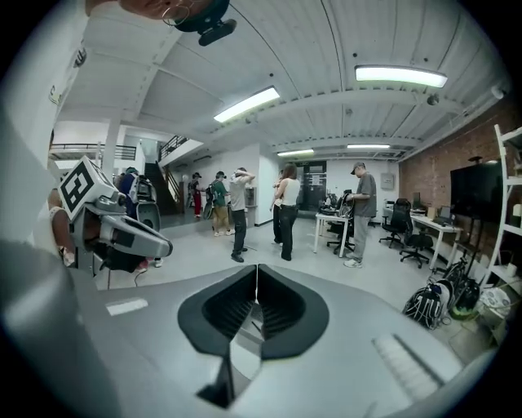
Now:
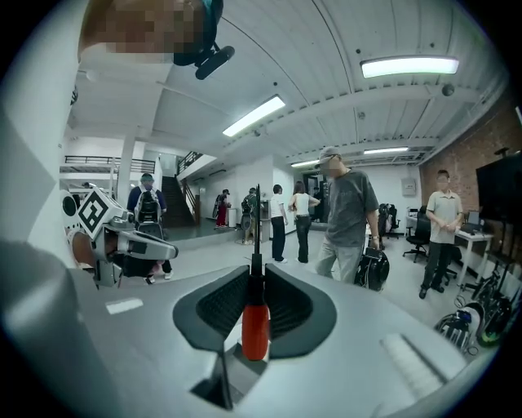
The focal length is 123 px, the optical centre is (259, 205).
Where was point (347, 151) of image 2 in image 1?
[331, 144]
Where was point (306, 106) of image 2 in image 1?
[297, 99]
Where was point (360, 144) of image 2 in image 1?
[344, 138]
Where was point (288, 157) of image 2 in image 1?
[274, 146]
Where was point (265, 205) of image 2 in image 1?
[250, 192]
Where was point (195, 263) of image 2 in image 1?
[184, 249]
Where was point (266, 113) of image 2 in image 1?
[259, 102]
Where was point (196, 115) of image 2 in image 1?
[187, 99]
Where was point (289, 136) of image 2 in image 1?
[278, 126]
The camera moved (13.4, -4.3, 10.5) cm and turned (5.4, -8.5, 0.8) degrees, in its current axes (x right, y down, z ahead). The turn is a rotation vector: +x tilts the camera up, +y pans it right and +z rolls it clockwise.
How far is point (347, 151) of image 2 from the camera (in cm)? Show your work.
Same point in image 1: (331, 144)
Lens distortion: too large to triangulate
Estimated depth ≈ 318.5 cm
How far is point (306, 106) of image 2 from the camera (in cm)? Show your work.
Same point in image 1: (297, 99)
Lens distortion: too large to triangulate
Estimated depth ≈ 193.1 cm
